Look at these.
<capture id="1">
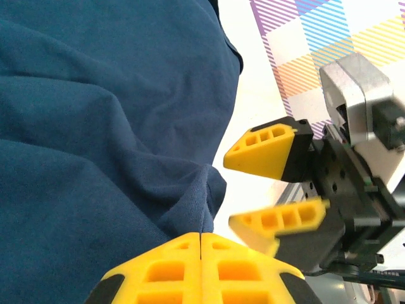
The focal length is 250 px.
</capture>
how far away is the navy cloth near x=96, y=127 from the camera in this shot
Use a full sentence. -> The navy cloth near x=96, y=127 appears at a camera distance of 20.6 centimeters.
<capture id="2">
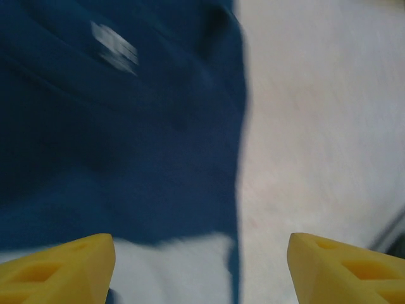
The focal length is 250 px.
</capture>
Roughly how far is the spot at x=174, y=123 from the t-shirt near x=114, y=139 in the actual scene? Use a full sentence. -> The 3D distance between the spot at x=174, y=123 and the t-shirt near x=114, y=139 comes to 4.7 centimeters.
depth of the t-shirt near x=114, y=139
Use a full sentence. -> Looking through the camera, the t-shirt near x=114, y=139 is about 16.5 centimeters away.
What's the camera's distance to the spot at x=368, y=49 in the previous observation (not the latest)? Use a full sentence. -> Seen from the camera, the spot at x=368, y=49 in the previous observation (not the latest) lies at a depth of 53.8 centimeters.
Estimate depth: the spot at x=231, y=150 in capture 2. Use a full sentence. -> Looking through the camera, the spot at x=231, y=150 in capture 2 is about 21.7 centimeters away.
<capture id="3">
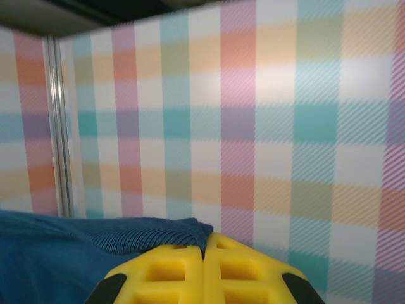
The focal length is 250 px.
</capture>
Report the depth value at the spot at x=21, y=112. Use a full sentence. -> The distance between the lens and the spot at x=21, y=112 is 77.3 centimeters.
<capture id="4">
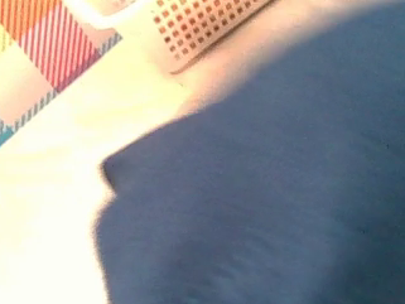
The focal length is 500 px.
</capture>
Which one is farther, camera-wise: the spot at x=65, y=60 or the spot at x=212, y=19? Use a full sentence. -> For the spot at x=65, y=60 versus the spot at x=212, y=19, the deeper object is the spot at x=65, y=60.
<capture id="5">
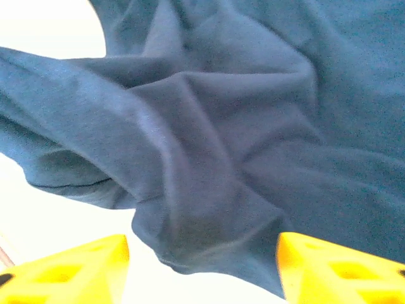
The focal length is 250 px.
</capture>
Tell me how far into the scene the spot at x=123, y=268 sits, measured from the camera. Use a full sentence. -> Seen from the camera, the spot at x=123, y=268 lies at a depth of 8.8 centimeters.
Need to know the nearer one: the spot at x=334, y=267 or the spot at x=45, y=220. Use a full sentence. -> Between the spot at x=334, y=267 and the spot at x=45, y=220, the one more in the foreground is the spot at x=334, y=267.
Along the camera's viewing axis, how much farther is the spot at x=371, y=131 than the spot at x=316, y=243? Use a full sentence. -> From the camera, the spot at x=371, y=131 is more distant than the spot at x=316, y=243 by 8.0 centimeters.
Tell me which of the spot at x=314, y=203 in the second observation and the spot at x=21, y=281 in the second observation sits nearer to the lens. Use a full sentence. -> Of the spot at x=314, y=203 in the second observation and the spot at x=21, y=281 in the second observation, the lower depth value goes to the spot at x=21, y=281 in the second observation.
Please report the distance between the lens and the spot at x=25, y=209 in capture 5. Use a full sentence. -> The spot at x=25, y=209 in capture 5 appears at a camera distance of 27.5 centimeters.
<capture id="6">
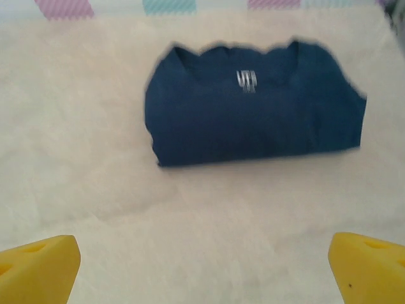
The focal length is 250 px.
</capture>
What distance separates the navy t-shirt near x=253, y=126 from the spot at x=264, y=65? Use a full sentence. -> The straight-line distance between the navy t-shirt near x=253, y=126 and the spot at x=264, y=65 is 9.5 centimeters.
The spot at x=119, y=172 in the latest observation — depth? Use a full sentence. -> Looking through the camera, the spot at x=119, y=172 in the latest observation is about 29.3 centimeters away.
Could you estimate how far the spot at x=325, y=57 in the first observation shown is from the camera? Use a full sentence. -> The estimated depth of the spot at x=325, y=57 in the first observation shown from the camera is 58.8 centimeters.
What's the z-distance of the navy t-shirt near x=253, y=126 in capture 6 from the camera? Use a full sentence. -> Relative to the camera, the navy t-shirt near x=253, y=126 in capture 6 sits at a depth of 25.9 centimeters.
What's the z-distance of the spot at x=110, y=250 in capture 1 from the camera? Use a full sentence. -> Looking through the camera, the spot at x=110, y=250 in capture 1 is about 16.4 centimeters away.
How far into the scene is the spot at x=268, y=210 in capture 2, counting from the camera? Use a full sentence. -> The spot at x=268, y=210 in capture 2 lies at roughly 24.8 centimeters from the camera.
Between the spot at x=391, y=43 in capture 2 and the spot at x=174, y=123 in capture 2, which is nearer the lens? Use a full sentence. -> Of the spot at x=174, y=123 in capture 2 and the spot at x=391, y=43 in capture 2, the one in front from the camera's view is the spot at x=174, y=123 in capture 2.
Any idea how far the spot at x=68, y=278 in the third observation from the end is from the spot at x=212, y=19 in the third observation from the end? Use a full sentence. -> Measured point to point, the spot at x=68, y=278 in the third observation from the end and the spot at x=212, y=19 in the third observation from the end are 30.0 centimeters apart.
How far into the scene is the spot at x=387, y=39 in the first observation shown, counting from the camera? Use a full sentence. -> Seen from the camera, the spot at x=387, y=39 in the first observation shown lies at a depth of 51.6 centimeters.
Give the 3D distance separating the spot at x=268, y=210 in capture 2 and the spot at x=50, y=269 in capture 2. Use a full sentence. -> The spot at x=50, y=269 in capture 2 lies at a distance from the spot at x=268, y=210 in capture 2 of about 21.1 centimeters.
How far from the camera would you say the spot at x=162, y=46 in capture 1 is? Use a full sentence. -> The spot at x=162, y=46 in capture 1 is at a depth of 30.3 centimeters.
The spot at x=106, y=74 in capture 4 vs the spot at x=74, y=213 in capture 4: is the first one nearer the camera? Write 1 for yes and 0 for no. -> 0
